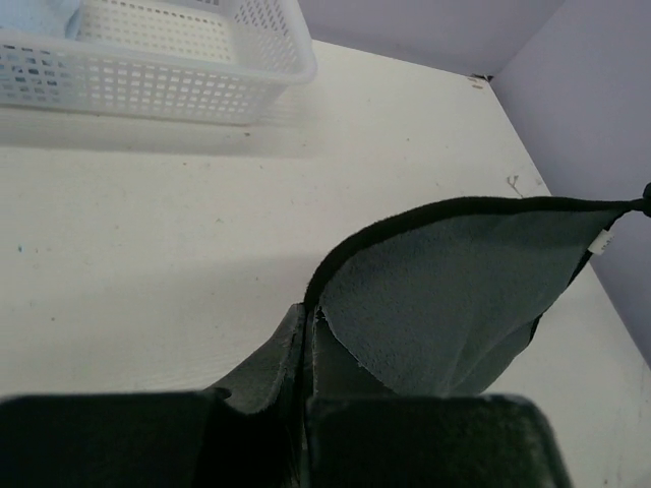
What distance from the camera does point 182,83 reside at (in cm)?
35.6

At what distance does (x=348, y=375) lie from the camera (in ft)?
0.275

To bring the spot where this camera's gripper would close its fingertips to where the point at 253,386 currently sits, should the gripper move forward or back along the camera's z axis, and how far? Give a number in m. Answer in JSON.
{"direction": "back", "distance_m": 0.070}

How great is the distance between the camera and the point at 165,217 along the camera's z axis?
367mm

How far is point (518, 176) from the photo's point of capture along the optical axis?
0.671 meters

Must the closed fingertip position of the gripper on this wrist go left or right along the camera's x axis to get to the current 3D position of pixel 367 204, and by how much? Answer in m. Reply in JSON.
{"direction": "right", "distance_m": 0.052}

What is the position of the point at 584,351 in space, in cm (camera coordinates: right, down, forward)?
(34.0, 14.0, 52.9)

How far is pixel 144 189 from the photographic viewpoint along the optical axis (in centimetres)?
37.1

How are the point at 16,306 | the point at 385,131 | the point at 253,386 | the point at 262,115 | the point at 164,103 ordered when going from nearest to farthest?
the point at 253,386
the point at 16,306
the point at 164,103
the point at 262,115
the point at 385,131

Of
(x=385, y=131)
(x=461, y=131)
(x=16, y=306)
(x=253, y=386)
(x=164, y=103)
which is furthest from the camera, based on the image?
(x=461, y=131)

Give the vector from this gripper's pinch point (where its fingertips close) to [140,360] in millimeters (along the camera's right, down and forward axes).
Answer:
(-139, 63, 154)

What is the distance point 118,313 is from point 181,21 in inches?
14.96

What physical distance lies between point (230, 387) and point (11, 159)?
37.3 centimetres

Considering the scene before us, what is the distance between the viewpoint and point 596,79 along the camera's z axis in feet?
2.174

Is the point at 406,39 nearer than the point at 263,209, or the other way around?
the point at 263,209

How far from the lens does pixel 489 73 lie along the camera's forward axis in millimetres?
816

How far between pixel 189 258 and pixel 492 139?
0.566 metres

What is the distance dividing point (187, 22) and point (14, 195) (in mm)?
308

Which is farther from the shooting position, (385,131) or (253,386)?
(385,131)

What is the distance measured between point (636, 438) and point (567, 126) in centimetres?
50.8

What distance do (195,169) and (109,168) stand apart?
79mm

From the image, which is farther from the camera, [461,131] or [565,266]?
[461,131]

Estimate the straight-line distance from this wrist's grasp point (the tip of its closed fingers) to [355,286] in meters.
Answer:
0.031

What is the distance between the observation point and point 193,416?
0.032 m

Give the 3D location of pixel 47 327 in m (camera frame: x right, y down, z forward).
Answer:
(-0.208, 0.059, 0.286)

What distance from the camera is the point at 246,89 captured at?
0.384 metres

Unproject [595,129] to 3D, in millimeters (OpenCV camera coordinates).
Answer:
(449, -201, 668)
